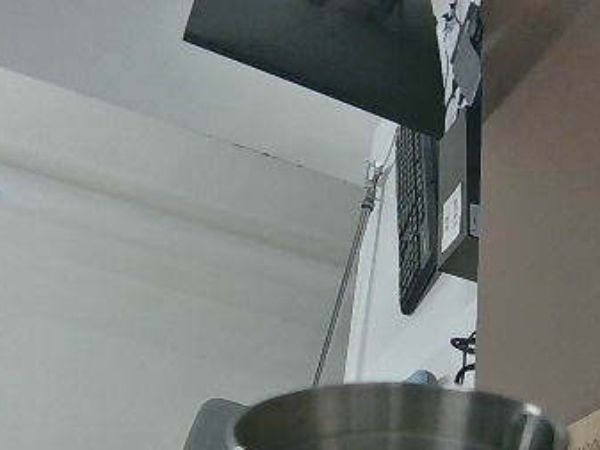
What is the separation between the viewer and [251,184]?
2561mm

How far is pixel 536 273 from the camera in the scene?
711 mm

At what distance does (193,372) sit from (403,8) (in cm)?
187.9

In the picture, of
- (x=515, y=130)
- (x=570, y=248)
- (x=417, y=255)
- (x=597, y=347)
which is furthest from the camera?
(x=417, y=255)

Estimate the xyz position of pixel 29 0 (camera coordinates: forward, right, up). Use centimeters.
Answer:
(252.7, -80.3, 66.5)

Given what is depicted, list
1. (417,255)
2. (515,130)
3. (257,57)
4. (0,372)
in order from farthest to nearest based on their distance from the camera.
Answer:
(0,372)
(417,255)
(257,57)
(515,130)

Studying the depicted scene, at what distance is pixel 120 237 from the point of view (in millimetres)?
2759

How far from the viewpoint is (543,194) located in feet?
2.446

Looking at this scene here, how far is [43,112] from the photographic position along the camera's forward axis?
2447 millimetres

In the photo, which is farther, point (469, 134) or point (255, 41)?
point (469, 134)

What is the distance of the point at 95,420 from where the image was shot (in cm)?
257.8

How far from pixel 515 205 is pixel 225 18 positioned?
395 mm

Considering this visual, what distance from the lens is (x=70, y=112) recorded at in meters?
2.438

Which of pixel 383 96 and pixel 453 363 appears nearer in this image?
pixel 383 96

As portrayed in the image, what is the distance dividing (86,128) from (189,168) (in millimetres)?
319

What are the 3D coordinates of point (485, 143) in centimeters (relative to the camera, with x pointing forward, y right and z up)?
(91.7, 20.5, 9.0)

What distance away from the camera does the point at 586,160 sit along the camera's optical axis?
68.9 centimetres

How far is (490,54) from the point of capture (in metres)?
0.991

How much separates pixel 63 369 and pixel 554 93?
217.2 centimetres

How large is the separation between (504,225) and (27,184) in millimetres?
2042

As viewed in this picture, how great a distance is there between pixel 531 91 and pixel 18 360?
2154 mm

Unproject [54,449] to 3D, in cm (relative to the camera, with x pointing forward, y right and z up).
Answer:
(249.1, -74.4, -68.0)
